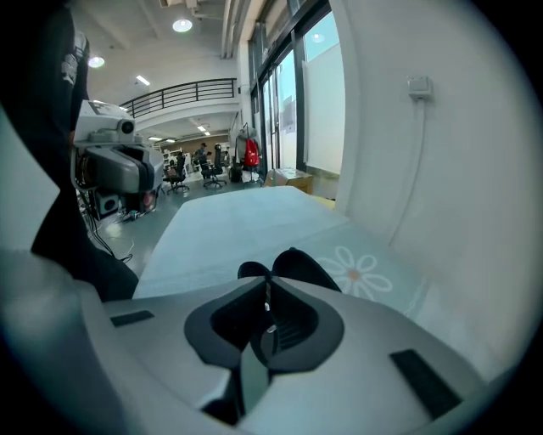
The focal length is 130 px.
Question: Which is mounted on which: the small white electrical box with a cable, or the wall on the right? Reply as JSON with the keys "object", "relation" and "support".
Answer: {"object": "small white electrical box", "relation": "on", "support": "wall"}

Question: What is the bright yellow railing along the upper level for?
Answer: The railing along the upper level is black, not yellow, and it seems to guard the edge of that level.

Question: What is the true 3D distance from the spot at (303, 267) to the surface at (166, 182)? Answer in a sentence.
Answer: Between the spot at (303, 267) and the surface at (166, 182), the distance is 465.1 cm.

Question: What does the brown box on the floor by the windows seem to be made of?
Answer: It seems to be made of cardboard.

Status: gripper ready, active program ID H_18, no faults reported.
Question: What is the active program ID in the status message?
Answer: H_18

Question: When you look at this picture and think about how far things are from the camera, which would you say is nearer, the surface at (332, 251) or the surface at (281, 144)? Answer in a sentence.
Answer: Of the two, the surface at (332, 251) and the surface at (281, 144), the one nearest the camera is the surface at (332, 251).

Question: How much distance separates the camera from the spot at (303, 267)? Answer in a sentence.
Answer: In camera coordinates, the spot at (303, 267) has a depth of 19.5 cm.

